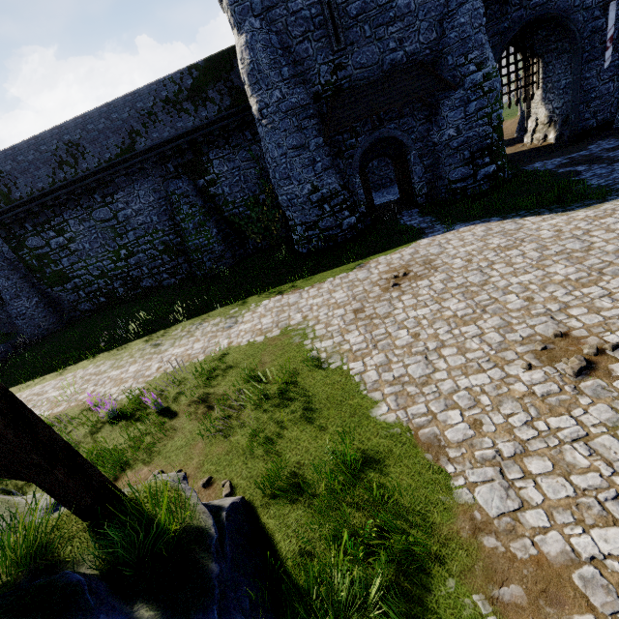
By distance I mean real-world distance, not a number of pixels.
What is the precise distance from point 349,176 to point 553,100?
15.2 metres

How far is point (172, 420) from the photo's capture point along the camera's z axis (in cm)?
819

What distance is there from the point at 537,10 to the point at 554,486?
23.4 m

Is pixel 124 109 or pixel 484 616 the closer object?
pixel 484 616

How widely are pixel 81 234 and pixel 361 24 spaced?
64.3ft

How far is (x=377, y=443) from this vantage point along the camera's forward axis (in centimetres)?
559

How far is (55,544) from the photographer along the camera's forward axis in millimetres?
3607

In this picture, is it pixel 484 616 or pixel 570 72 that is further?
pixel 570 72

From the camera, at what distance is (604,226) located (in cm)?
888

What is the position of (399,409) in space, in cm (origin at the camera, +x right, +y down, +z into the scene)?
(176, 195, 603)

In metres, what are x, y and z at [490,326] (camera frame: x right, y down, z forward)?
(4.15, 0.39, 7.07)

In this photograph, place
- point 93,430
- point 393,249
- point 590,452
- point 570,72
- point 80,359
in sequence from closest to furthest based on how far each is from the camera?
1. point 590,452
2. point 93,430
3. point 393,249
4. point 80,359
5. point 570,72

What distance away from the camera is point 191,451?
7004mm

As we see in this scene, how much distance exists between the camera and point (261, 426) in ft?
22.7

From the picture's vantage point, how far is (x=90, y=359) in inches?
567

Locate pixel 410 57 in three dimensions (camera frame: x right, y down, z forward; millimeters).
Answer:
(4636, -11556, 14195)

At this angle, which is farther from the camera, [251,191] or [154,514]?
[251,191]

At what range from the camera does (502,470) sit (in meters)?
4.53

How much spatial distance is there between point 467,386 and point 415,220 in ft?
38.7

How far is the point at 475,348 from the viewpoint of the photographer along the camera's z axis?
668cm

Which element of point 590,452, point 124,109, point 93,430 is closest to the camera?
point 590,452

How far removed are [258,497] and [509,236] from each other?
35.2 feet

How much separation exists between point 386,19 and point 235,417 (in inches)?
677
